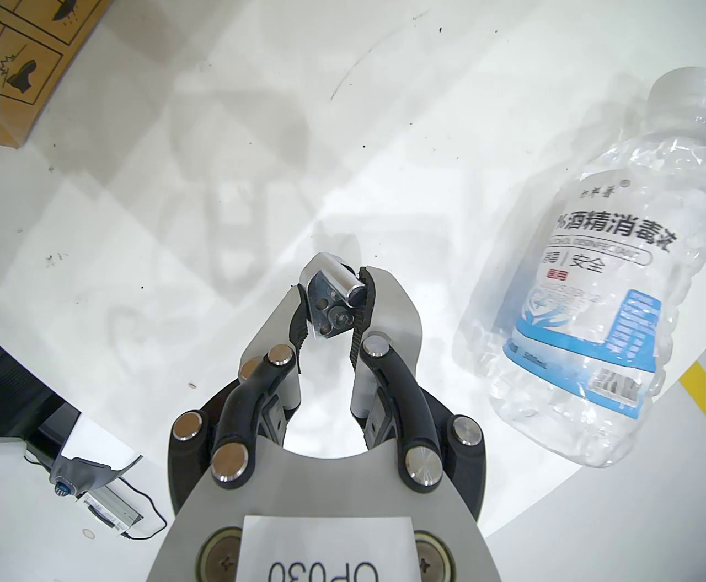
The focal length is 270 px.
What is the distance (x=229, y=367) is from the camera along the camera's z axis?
807mm

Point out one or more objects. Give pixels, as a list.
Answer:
- clear plastic bottle (584,331)

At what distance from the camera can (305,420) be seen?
0.84 metres

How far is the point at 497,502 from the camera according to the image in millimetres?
949
